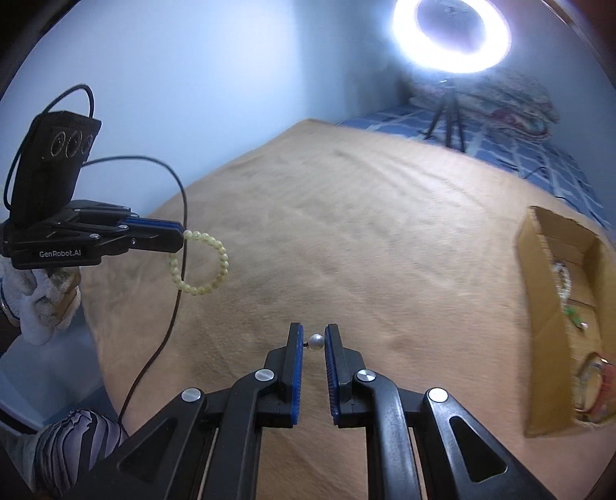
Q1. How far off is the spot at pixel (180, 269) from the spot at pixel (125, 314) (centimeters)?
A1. 10.9

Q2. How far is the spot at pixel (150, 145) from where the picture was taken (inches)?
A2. 14.8

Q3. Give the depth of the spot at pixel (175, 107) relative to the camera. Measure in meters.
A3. 0.367

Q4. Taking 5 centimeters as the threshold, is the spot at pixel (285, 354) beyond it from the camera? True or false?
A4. true

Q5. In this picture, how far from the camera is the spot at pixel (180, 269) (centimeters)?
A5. 29.2

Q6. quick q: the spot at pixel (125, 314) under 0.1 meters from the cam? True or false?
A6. false

